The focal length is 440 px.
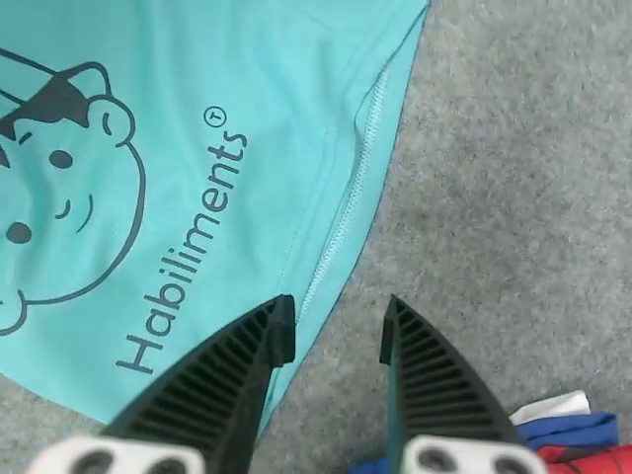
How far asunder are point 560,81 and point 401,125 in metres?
0.106

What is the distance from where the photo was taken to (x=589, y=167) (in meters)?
0.284

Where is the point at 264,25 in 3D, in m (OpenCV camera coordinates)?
(-0.033, -0.114, 0.240)

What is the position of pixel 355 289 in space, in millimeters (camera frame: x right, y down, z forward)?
(17, 31, 262)

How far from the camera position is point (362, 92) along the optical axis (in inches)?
9.94

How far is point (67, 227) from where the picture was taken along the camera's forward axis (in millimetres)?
230

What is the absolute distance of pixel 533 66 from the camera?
0.890 ft

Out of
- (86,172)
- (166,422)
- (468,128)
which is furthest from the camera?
(468,128)

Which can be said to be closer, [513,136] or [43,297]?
[43,297]

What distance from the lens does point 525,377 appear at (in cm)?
28.7

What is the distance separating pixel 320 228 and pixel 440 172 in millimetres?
80

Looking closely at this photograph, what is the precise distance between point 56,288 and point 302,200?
0.137 meters

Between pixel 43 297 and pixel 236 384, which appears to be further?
pixel 43 297

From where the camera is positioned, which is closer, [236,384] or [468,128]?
[236,384]

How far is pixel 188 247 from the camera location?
24.3 cm

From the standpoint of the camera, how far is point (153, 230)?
0.239 meters

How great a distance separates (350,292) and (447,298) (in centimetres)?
6.2

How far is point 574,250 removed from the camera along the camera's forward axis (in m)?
0.287

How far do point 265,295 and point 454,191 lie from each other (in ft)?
0.422

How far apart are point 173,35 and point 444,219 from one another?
0.596ft

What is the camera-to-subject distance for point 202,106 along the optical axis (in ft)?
0.781

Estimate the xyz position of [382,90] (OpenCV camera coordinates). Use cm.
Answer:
(3.3, -8.4, 25.4)

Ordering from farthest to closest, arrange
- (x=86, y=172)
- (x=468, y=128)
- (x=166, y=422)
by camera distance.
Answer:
(x=468, y=128) > (x=86, y=172) > (x=166, y=422)
